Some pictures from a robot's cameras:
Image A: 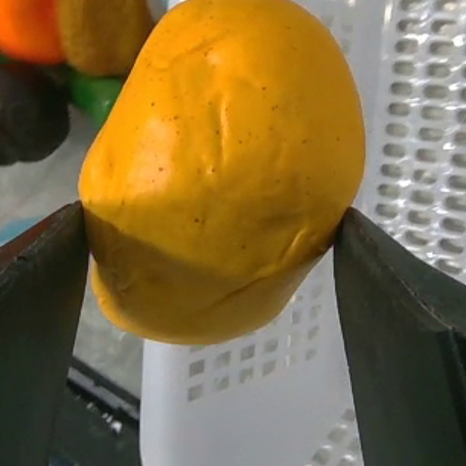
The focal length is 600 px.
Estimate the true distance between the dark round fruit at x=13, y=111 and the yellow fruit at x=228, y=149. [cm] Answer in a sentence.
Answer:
I'd say 26.3cm.
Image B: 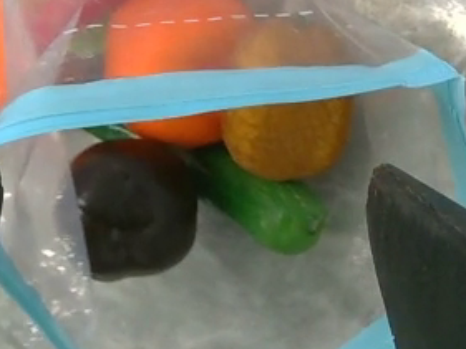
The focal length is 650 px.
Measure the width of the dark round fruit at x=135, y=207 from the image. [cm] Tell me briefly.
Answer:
roughly 5.2cm
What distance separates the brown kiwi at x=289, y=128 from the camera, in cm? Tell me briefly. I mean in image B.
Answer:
Around 24.6cm.
